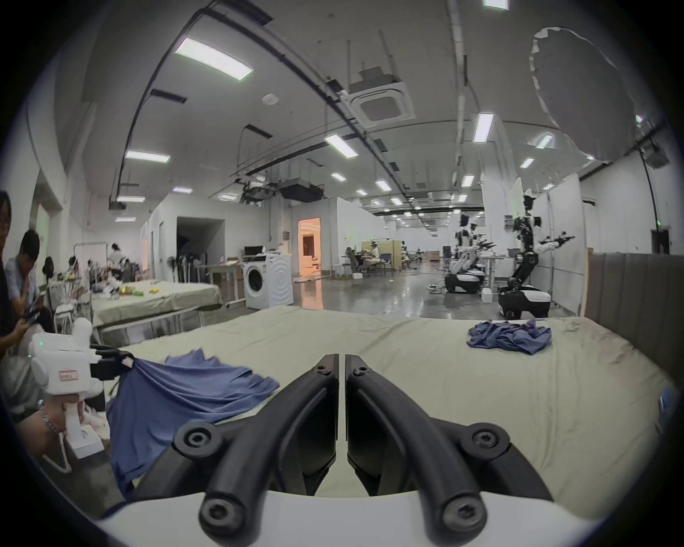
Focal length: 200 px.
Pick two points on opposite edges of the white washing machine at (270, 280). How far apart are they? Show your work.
Actual span ≈ 79.1 cm
Opposite edges: (243, 283), (292, 278)
Apparent span = √((292 - 243)² + (283 - 278)²) = 49 px
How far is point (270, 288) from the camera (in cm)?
286.1
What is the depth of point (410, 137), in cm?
611.2
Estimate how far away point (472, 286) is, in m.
3.469
